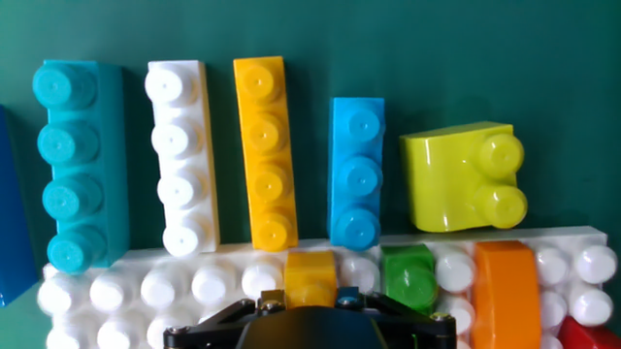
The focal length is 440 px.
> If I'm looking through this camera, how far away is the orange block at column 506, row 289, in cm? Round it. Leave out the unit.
28
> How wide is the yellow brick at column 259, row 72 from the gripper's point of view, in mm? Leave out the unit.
30
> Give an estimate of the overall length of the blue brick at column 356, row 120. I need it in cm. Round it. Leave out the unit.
9
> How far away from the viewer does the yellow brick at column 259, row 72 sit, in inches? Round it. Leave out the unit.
10
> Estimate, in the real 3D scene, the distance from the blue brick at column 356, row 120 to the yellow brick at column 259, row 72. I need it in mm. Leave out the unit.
66
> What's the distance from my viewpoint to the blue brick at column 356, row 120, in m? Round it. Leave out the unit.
0.25
